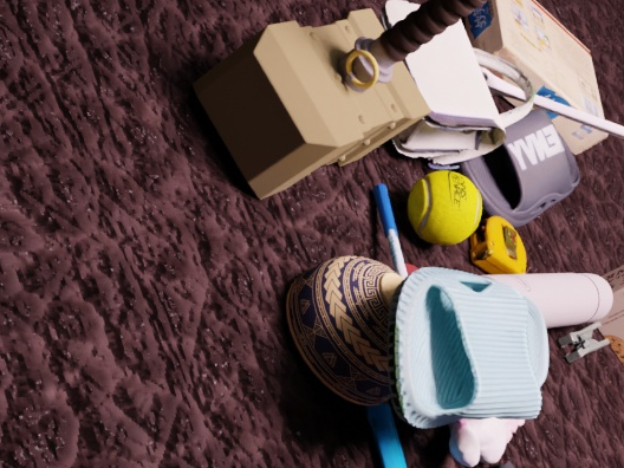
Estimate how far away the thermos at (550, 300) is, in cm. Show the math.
Edges: (485, 279), (606, 279)
True span across the view ≈ 11.5 cm
Apparent span = 606 − 485 = 121 px
Focal length ≈ 1080 px
Distance from the camera = focal length × true span ÷ apparent span = 1080 × 11.5 ÷ 121 = 102.6 cm
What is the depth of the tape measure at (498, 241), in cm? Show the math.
Edges: (498, 216), (498, 274)
True span across the view ≈ 5.6 cm
Apparent span = 274 − 216 = 58 px
Distance from the camera = focal length × true span ÷ apparent span = 1080 × 5.6 ÷ 58 = 104.3 cm
